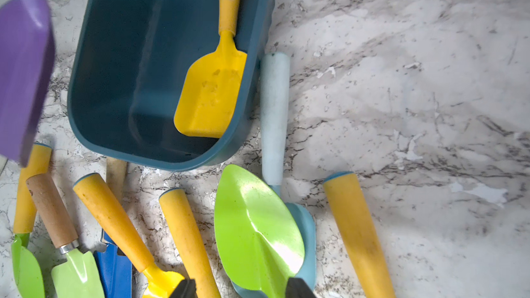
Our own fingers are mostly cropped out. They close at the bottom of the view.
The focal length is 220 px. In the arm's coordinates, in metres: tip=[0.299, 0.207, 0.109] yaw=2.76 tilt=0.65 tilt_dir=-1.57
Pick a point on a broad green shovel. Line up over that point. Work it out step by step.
Broad green shovel: at (260, 246)
Going straight down, the gripper lands at: (265, 250)
Error right in the image ≈ -0.005 m
Error up in the image ≈ 0.004 m
Image right, in the arm's axes = (cos(yaw), sin(yaw)) = (cos(2.76), sin(2.76)) = (-0.928, 0.372)
Image up, in the arm's axes = (-sin(yaw), cos(yaw)) = (-0.372, -0.928)
Move = error right · image right + error up · image up = -0.005 · (-0.928, 0.372) + 0.004 · (-0.372, -0.928) = (0.003, -0.006) m
New position = tip + move = (0.299, 0.207) + (0.003, -0.006) = (0.302, 0.201) m
Length of the move = √(0.003² + (-0.006)²) = 0.007 m
Lined up to begin with (within 0.02 m)? 0.007 < 0.02, so yes
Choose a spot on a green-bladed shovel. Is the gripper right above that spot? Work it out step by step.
Green-bladed shovel: at (76, 279)
Going straight down, the gripper lands at: (265, 250)
Error right in the image ≈ -0.219 m
Error up in the image ≈ -0.046 m
Image right, in the arm's axes = (cos(yaw), sin(yaw)) = (cos(2.76), sin(2.76)) = (-0.928, 0.372)
Image up, in the arm's axes = (-sin(yaw), cos(yaw)) = (-0.372, -0.928)
Move = error right · image right + error up · image up = -0.219 · (-0.928, 0.372) + (-0.046) · (-0.372, -0.928) = (0.220, -0.039) m
New position = tip + move = (0.299, 0.207) + (0.220, -0.039) = (0.519, 0.168) m
Length of the move = √(0.220² + (-0.039)²) = 0.223 m
Lined up (within 0.02 m)? 0.223 ≥ 0.02, so no
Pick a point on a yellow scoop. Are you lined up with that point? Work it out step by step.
Yellow scoop: at (209, 96)
Going straight down, the gripper lands at: (265, 250)
Error right in the image ≈ -0.054 m
Error up in the image ≈ 0.134 m
Image right, in the arm's axes = (cos(yaw), sin(yaw)) = (cos(2.76), sin(2.76)) = (-0.928, 0.372)
Image up, in the arm's axes = (-sin(yaw), cos(yaw)) = (-0.372, -0.928)
Move = error right · image right + error up · image up = -0.054 · (-0.928, 0.372) + 0.134 · (-0.372, -0.928) = (0.000, -0.144) m
New position = tip + move = (0.299, 0.207) + (0.000, -0.144) = (0.299, 0.063) m
Length of the move = √(0.000² + (-0.144)²) = 0.144 m
Lined up (within 0.02 m)? 0.144 ≥ 0.02, so no
